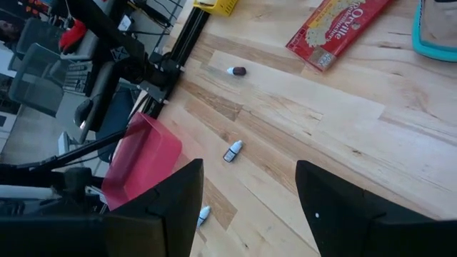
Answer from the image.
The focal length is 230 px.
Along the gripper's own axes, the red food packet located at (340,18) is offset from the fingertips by 169 mm to the right, 92 mm up and 319 mm forward.
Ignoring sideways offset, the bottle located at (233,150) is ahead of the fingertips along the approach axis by 309 mm.
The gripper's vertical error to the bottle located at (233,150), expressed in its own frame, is 138 mm down.
